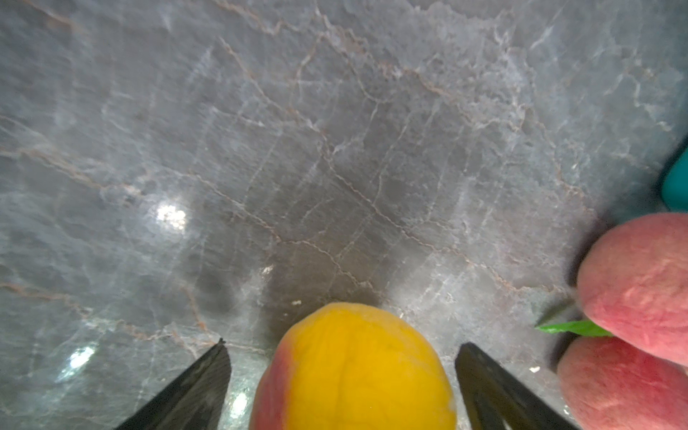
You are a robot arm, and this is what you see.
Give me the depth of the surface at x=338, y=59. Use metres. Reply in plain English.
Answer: About 0.086 m.
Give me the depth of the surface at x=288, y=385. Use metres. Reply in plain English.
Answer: About 0.075 m.
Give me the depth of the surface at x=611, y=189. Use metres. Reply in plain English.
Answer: About 0.146 m.
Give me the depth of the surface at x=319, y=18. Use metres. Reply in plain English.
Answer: About 0.081 m.
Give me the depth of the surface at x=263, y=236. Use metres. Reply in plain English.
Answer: About 0.100 m.
